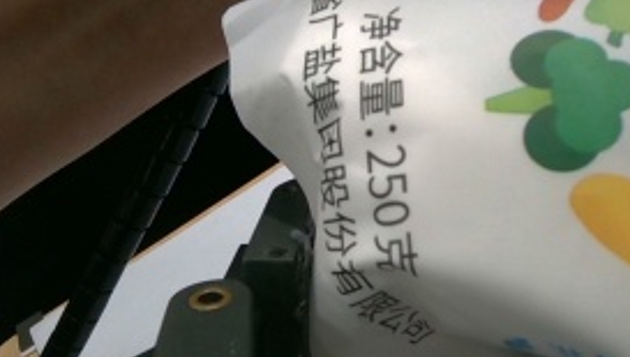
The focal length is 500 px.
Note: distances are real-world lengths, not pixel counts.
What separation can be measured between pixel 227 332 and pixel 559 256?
0.04 metres

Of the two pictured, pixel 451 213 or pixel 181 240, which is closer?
pixel 451 213

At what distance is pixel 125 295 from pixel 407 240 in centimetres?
34.2

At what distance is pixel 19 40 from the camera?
12.0 cm

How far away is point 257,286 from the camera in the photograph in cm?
8.3

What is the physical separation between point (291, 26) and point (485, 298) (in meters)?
0.05

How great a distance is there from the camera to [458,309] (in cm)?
6.6

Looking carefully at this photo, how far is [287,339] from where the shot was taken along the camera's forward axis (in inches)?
3.29

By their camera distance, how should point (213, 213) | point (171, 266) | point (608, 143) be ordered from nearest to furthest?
point (608, 143) → point (171, 266) → point (213, 213)

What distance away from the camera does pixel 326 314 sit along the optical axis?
0.254ft

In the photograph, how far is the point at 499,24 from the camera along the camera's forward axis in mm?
62

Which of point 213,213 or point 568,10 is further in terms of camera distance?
point 213,213

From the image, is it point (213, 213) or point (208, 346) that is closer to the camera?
point (208, 346)

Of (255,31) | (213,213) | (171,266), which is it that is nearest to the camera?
(255,31)

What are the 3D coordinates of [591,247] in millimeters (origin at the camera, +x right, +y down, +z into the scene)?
(34, 9, 59)

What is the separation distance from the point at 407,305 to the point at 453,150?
24mm

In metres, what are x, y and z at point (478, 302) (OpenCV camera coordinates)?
(0.022, 0.016, 0.064)

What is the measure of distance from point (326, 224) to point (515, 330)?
0.03 meters

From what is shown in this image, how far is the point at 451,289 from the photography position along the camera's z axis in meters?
0.07

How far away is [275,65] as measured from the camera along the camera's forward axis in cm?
7.3

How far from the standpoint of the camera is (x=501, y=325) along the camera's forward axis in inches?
2.54

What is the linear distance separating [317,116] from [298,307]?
0.03 m

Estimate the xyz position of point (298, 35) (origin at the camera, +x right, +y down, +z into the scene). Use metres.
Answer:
(-0.002, -0.021, 0.073)
